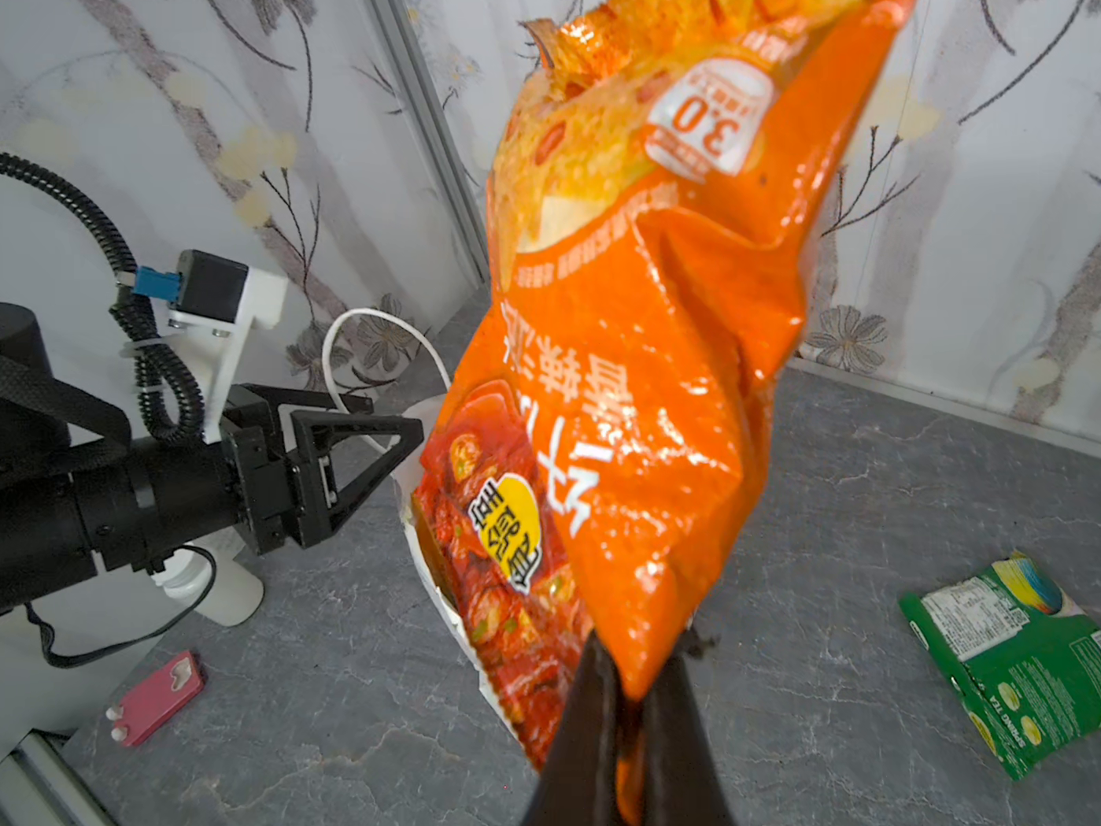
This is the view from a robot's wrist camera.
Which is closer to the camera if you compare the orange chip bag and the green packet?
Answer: the orange chip bag
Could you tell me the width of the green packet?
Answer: about 13.3cm
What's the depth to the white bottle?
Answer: about 55.3cm
